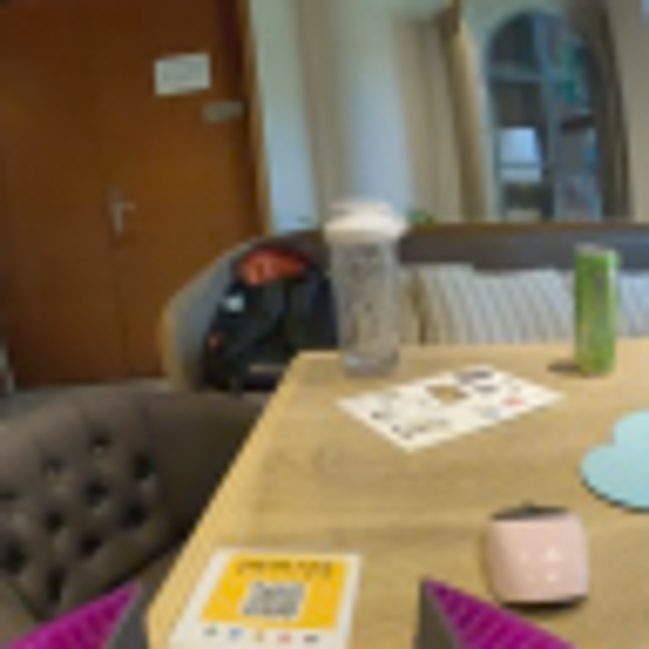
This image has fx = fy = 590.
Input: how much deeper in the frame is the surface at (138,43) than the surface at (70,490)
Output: 2.3 meters
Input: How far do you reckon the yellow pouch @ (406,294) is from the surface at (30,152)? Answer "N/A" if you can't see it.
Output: N/A
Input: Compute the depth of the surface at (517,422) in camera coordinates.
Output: 0.6 meters
